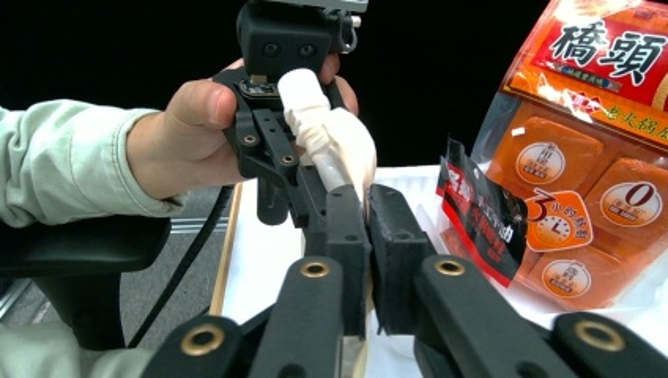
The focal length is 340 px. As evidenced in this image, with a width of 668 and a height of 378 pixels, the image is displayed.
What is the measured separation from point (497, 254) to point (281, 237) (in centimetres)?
23.1

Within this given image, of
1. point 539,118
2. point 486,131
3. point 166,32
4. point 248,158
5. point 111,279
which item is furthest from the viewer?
point 166,32

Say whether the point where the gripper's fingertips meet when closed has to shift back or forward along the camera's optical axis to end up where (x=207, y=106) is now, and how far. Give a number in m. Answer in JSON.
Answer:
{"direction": "forward", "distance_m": 0.065}

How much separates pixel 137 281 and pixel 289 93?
1.234 meters

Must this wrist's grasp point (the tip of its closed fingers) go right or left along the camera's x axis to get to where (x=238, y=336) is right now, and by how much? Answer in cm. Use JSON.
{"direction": "left", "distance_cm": 2.5}

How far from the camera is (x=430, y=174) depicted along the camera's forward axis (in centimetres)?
33.6

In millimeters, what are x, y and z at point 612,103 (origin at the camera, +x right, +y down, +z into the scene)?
(206, -64, 252)

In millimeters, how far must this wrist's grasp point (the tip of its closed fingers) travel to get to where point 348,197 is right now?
13

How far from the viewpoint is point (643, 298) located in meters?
0.281

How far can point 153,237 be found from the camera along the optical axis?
36.0cm

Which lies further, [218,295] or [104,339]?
[104,339]

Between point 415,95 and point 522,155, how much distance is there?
846 millimetres

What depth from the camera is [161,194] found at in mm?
288

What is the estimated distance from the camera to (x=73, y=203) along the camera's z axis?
0.308m

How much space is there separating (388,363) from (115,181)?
0.267 m

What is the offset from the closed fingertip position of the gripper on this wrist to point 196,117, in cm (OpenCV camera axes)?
(-8.5, -4.6, 7.8)

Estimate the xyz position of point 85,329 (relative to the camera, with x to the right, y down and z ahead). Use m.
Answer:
(-0.276, 0.157, 0.378)

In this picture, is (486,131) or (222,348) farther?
(486,131)

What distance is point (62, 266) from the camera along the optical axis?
31.7 centimetres

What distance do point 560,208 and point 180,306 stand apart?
1.109 meters

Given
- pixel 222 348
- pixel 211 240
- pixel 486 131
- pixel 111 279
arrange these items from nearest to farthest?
pixel 222 348 < pixel 486 131 < pixel 111 279 < pixel 211 240

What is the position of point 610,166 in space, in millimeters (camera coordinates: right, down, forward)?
(210, -17, 258)

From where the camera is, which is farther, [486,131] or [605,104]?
[486,131]

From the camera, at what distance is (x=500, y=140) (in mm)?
299

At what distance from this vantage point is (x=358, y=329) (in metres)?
0.080

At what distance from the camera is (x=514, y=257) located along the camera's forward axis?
22.5 centimetres

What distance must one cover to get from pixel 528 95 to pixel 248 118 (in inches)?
9.10
